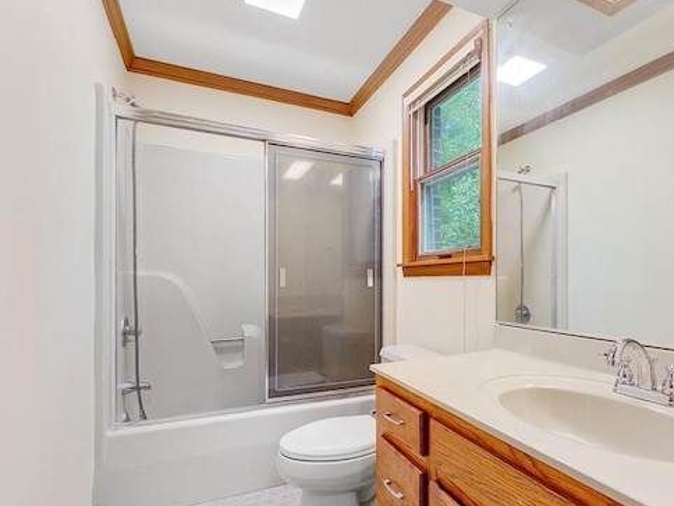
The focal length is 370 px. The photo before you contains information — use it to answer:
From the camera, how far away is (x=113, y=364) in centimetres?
185

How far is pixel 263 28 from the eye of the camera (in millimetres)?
2200

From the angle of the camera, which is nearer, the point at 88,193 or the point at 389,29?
the point at 88,193

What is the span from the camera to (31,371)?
3.65 ft

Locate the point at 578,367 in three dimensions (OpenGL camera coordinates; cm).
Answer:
(73, -35, -102)

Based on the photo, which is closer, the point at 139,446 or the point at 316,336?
the point at 139,446

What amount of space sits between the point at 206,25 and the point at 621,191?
7.31 ft

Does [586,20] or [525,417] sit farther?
[586,20]

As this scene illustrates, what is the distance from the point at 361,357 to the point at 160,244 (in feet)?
4.72

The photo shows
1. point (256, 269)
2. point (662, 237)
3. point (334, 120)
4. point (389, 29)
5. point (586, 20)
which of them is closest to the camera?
point (662, 237)

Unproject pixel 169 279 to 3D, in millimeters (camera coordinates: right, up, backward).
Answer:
(-1010, -174, -2405)

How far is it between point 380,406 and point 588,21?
137 cm

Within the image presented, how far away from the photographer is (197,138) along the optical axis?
268 cm

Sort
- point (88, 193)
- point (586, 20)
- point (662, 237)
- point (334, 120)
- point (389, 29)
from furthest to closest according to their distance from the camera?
point (334, 120)
point (389, 29)
point (88, 193)
point (586, 20)
point (662, 237)

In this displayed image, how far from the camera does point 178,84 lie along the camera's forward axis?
2.73 meters

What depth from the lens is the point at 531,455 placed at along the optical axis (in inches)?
22.3

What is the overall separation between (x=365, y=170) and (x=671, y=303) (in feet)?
6.02

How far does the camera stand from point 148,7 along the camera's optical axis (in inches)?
82.6

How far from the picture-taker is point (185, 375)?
230 cm

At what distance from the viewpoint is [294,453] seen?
1431 mm

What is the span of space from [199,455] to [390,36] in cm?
241

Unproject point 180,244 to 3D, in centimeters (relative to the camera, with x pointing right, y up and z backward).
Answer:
(-101, 4, -258)

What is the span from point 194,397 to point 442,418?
1837 millimetres
